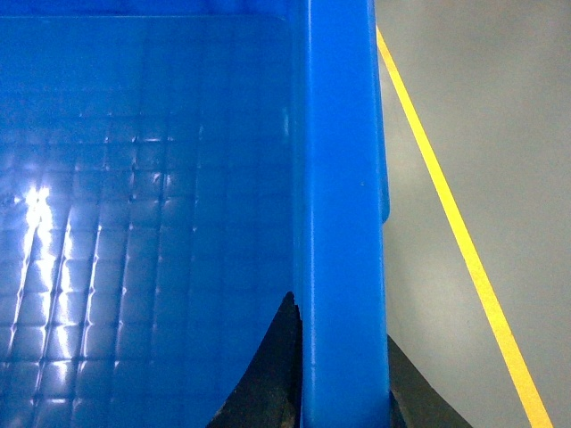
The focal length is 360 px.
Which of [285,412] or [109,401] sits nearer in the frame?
[285,412]

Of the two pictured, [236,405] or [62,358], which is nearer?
[236,405]

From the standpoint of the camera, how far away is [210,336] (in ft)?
0.710

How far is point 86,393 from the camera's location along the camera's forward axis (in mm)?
209

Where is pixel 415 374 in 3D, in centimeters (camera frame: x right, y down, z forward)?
(2.3, 2.9, 6.6)

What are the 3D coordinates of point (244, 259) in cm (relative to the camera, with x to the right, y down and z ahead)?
(-3.1, 2.5, 22.8)

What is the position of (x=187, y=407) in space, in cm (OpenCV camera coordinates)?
(-6.1, 11.0, 20.8)

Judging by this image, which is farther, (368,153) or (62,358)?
(62,358)

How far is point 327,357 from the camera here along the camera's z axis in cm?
6.7

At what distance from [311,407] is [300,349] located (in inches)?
0.42

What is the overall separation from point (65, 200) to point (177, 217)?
80 millimetres

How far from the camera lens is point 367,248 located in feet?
0.232

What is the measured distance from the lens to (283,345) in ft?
0.228

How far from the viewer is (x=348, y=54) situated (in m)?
0.080

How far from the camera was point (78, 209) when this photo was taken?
240 mm

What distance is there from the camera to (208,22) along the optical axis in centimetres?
26.5

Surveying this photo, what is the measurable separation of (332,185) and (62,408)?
22.8cm

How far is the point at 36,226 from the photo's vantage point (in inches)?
9.33

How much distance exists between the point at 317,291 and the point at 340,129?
0.034 meters

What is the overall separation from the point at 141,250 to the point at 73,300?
5.3 cm

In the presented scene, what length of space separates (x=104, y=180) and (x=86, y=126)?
4.5 centimetres
